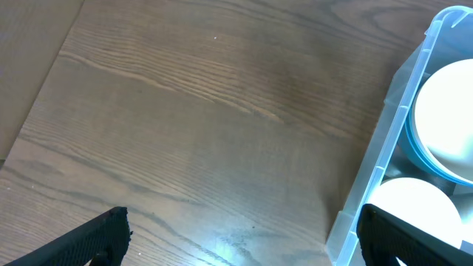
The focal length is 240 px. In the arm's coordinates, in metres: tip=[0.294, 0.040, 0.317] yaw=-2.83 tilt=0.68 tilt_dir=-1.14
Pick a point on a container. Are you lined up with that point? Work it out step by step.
Container: pixel (446, 48)
Spot straight below the gripper: (255, 194)
Gap right in the image ≈ 0.290 m
Gap up in the image ≈ 0.219 m
Image right, in the arm's axes = (cos(yaw), sin(yaw)) = (cos(-2.83), sin(-2.83)) = (-0.952, -0.307)
Image up, in the arm's axes = (-sin(yaw), cos(yaw)) = (0.307, -0.952)
Move = gap right × image right + gap up × image up = 0.290 × (-0.952, -0.307) + 0.219 × (0.307, -0.952) = (-0.209, -0.298) m
Goal = tip + move = (0.294, 0.040) + (-0.209, -0.298) = (0.085, -0.258) m
Length of the move = √((-0.209)² + (-0.298)²) = 0.364 m
Lined up (within 0.02 m)? 0.364 ≥ 0.02, so no
